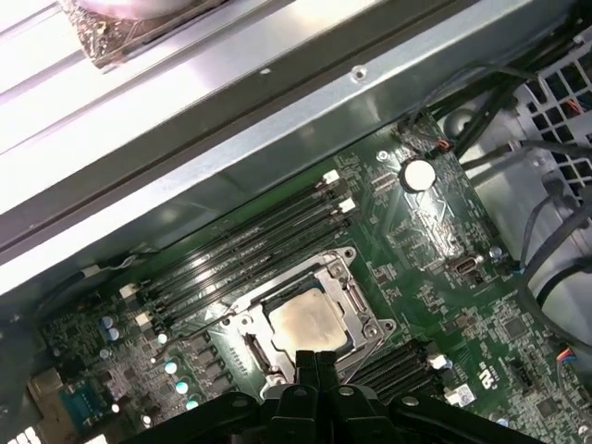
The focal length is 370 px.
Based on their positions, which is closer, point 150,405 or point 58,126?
point 150,405

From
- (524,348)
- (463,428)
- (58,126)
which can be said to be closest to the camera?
(463,428)

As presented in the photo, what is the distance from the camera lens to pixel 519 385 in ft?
0.808

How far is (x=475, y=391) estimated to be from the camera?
0.808ft

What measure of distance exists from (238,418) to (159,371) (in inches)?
6.46

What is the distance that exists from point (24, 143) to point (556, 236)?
357 millimetres

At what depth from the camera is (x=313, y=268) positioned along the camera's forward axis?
0.243m

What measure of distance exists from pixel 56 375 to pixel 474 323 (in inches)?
10.59

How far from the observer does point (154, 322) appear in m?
0.233

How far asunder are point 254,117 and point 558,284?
26.7cm

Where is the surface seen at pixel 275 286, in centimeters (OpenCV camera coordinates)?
(-1.2, 4.0, 24.4)

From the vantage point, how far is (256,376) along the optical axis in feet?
0.804

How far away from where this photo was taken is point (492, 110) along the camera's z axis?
0.834 ft

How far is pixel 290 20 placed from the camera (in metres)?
0.276

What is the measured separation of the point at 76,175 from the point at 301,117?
0.062 metres

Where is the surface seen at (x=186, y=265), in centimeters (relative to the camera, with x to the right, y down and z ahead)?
(-7.2, 2.6, 24.5)

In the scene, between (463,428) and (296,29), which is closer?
(463,428)

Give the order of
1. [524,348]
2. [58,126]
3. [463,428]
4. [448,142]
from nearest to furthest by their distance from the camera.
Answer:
[463,428] → [448,142] → [524,348] → [58,126]

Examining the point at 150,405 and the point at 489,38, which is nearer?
the point at 489,38

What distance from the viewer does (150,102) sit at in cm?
27.4

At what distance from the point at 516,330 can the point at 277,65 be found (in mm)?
244

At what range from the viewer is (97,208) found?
98 millimetres

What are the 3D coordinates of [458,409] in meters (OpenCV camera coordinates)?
(0.046, 0.051, 0.102)
